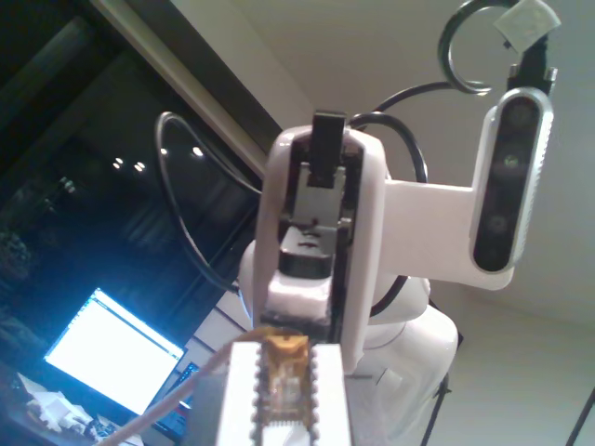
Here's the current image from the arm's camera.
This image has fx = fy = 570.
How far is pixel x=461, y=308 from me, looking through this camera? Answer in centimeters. 335.5 centimeters
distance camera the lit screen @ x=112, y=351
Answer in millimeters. 1993 millimeters
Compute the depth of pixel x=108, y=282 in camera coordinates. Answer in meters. 2.372 meters
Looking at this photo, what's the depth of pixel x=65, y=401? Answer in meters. 1.818 meters
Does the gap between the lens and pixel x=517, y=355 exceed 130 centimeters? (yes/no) yes
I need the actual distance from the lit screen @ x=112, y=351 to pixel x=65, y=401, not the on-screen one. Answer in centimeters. 23.2 centimeters
